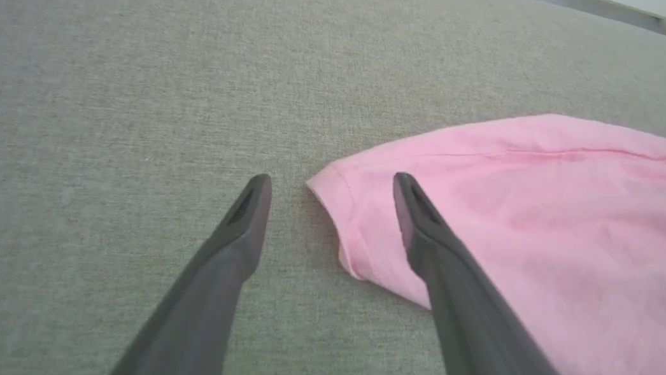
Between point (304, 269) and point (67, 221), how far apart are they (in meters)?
0.102

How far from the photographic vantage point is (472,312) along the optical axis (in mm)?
66

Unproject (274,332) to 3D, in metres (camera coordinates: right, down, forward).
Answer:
(-0.024, 0.059, 0.130)

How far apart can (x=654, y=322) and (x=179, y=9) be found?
1.029 ft

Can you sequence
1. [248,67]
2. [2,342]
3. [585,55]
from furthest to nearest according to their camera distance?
1. [585,55]
2. [248,67]
3. [2,342]

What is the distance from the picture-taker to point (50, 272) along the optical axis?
0.383 feet

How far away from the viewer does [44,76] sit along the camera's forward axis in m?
0.144

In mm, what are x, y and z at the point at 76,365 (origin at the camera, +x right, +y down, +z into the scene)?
(-93, 65, 110)

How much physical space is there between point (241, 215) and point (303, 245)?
60mm

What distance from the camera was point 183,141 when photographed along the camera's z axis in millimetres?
149

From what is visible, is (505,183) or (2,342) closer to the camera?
(2,342)

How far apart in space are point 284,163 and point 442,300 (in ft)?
0.344

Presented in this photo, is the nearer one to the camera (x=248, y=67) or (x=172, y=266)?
(x=172, y=266)

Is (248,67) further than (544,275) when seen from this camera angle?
Yes

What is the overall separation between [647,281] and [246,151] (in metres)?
0.215

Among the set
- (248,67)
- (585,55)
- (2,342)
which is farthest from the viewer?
(585,55)

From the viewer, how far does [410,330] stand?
0.475ft

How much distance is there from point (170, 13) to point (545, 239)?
0.812ft

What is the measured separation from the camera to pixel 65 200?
12.6 cm

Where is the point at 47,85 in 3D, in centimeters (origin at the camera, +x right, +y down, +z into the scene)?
(-14.4, -5.1, 14.2)

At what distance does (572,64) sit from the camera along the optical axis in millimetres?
262

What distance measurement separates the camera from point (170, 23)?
17.6 centimetres

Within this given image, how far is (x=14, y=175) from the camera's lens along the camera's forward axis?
12.5cm
